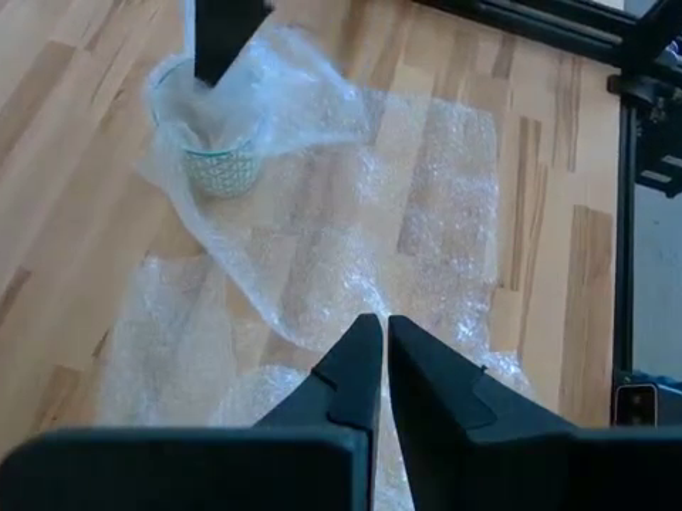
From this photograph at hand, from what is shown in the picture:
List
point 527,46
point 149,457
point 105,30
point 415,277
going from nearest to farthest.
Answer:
point 149,457, point 415,277, point 105,30, point 527,46

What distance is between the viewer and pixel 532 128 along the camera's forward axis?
513 millimetres

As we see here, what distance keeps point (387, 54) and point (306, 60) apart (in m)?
0.09

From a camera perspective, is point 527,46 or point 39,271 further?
point 527,46

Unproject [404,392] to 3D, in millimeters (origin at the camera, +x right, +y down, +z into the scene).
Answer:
(12, 26, 86)

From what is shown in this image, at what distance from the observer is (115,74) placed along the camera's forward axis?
18.33 inches

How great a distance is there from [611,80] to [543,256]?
263 mm

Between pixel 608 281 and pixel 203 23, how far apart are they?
0.43m

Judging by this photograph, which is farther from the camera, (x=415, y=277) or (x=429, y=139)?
(x=429, y=139)

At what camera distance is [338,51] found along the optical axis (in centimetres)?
51.4

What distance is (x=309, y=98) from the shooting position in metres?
0.49

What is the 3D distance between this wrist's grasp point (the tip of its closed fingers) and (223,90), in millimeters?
289

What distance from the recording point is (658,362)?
4.114 feet

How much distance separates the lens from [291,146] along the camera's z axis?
1.518 feet

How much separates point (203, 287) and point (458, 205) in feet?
0.85

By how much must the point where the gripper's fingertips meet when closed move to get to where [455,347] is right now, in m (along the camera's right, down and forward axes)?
(0.092, 0.063, 0.305)

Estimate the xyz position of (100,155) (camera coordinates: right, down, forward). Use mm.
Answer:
(-226, -94, 433)

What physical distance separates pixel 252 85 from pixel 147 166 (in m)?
0.15

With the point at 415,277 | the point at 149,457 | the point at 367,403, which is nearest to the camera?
the point at 149,457

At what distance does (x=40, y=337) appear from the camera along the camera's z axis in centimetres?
37.1

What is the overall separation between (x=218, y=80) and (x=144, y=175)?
0.15 meters

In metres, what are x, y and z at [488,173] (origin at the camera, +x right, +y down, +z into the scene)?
(0.155, -0.086, 0.483)

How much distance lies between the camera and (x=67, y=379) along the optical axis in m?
0.36

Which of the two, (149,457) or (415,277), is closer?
(149,457)

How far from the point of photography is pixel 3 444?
0.34 meters

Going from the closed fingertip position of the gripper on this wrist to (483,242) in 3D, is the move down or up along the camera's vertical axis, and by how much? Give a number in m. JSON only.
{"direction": "up", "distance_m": 0.033}

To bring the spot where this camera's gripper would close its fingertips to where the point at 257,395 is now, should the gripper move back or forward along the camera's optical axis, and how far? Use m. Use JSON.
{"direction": "forward", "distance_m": 0.268}
